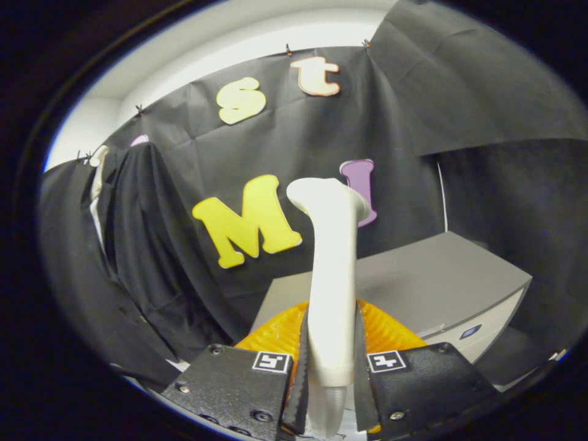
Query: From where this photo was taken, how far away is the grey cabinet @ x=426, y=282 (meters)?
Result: The grey cabinet @ x=426, y=282 sits about 0.279 m away.
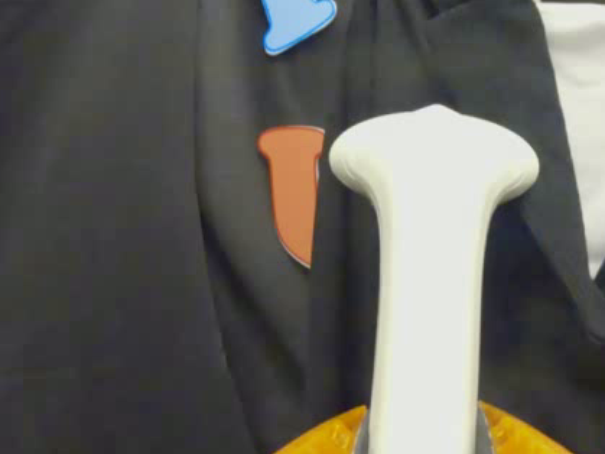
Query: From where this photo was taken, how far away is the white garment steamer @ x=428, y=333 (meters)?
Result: The white garment steamer @ x=428, y=333 sits about 0.122 m away.
